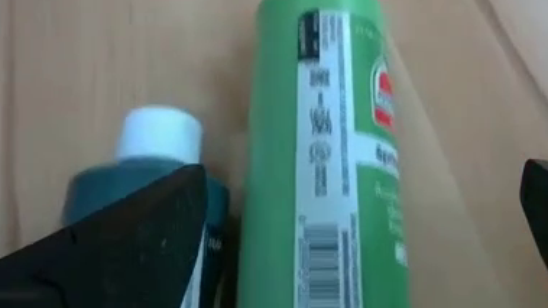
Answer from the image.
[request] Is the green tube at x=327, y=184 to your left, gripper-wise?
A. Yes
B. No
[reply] A
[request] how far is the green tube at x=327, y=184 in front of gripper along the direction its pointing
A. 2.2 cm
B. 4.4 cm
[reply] A
